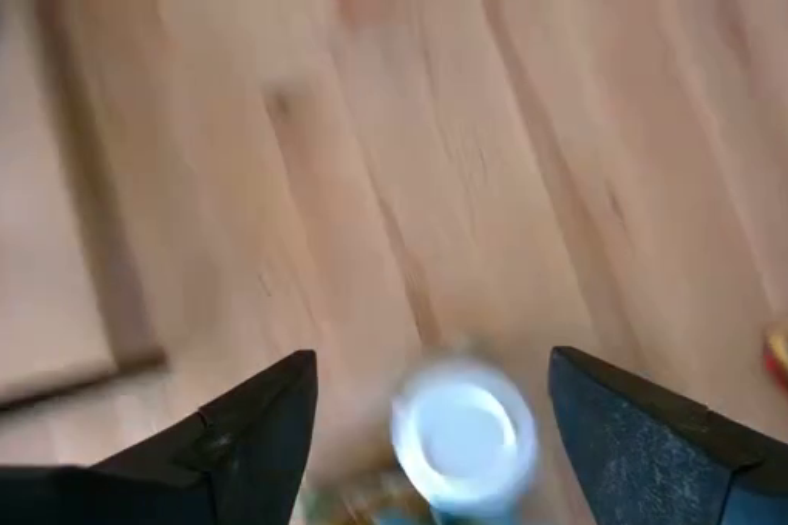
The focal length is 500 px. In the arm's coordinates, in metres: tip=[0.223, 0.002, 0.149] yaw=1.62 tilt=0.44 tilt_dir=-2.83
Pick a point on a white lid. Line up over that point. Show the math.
White lid: pixel (464, 422)
Going straight down, the gripper lands at: (440, 342)
Error right in the picture: about 0.009 m
Error up in the picture: about -0.021 m
Picture right, in the arm's axes = (cos(yaw), sin(yaw)) = (cos(1.62), sin(1.62)) = (-0.049, 0.999)
Picture up, in the arm's axes = (-sin(yaw), cos(yaw)) = (-0.999, -0.049)
Move = error right * picture right + error up * picture up = 0.009 * (-0.049, 0.999) + (-0.021) * (-0.999, -0.049) = (0.021, 0.010) m
Target = tip + move = (0.223, 0.002) + (0.021, 0.010) = (0.244, 0.012) m
Length of the move = sqrt(0.021^2 + 0.010^2) = 0.023 m
Lined up before moving (within 0.02 m)? 0.023 >= 0.02, so no
